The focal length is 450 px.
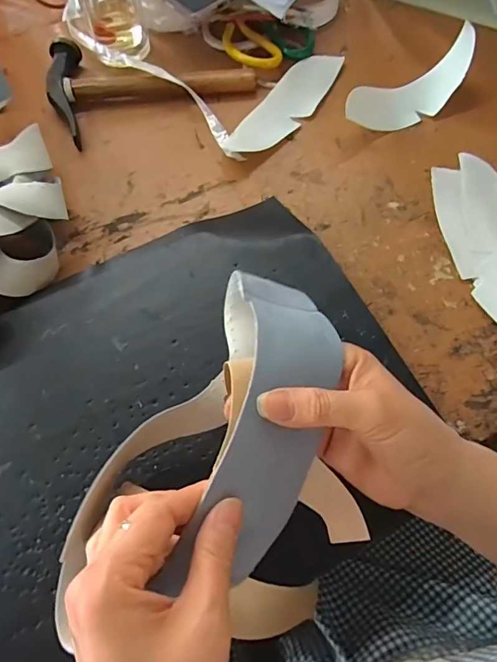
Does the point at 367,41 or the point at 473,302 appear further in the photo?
the point at 367,41

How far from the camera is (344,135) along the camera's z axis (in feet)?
1.667

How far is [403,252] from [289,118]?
209 mm

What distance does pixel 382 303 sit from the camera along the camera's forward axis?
16.81 inches

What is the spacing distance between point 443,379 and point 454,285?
0.317ft

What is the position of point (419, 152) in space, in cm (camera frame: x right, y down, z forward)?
(18.8, -19.7, 49.8)

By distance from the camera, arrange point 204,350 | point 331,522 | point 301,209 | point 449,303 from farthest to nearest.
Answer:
1. point 301,209
2. point 449,303
3. point 204,350
4. point 331,522

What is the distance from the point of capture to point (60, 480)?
0.347 m

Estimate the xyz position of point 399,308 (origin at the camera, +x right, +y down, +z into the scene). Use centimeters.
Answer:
(14.1, -2.1, 42.4)

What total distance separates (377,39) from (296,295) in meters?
0.443

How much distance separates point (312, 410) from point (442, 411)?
202 mm

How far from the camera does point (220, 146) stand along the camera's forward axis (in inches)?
19.81

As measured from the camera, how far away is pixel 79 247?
0.453 meters

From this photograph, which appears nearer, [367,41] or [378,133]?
[378,133]

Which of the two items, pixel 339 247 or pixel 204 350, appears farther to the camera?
pixel 339 247

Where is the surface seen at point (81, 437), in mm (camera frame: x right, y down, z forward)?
(-132, 84, 358)

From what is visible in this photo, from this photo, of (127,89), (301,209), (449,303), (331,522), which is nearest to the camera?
(331,522)

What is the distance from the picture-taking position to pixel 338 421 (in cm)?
23.8

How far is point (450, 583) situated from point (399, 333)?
0.228 m

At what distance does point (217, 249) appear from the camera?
1.403 ft

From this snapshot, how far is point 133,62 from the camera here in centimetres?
52.9

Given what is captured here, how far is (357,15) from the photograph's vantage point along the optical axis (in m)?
0.585

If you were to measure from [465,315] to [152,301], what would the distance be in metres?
0.288
